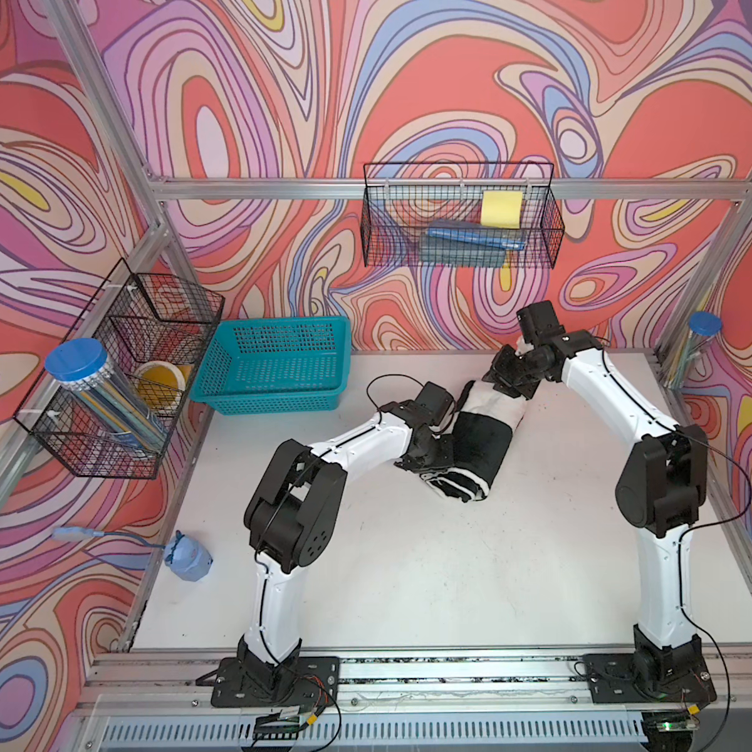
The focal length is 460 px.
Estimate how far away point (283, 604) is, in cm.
58.0
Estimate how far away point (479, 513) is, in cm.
93.8
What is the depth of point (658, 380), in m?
1.180
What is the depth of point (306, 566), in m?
0.548
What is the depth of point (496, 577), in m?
0.861
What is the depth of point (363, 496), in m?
0.965
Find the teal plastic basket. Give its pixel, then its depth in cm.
(301, 370), 119.4 cm
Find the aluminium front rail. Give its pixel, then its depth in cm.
(545, 694), 74.1 cm
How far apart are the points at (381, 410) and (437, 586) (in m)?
0.372
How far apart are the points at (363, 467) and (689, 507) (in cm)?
41.9
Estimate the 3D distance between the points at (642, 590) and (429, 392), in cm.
44.2
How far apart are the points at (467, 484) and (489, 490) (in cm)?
4.7
